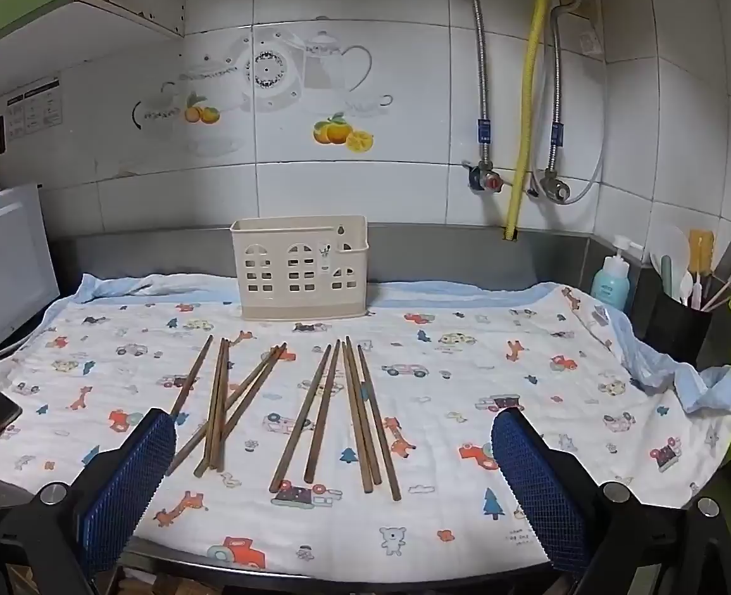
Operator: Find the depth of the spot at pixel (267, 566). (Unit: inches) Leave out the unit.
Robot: 9.1
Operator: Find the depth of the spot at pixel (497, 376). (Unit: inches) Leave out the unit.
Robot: 18.2
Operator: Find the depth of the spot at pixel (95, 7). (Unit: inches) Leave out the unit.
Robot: 10.8
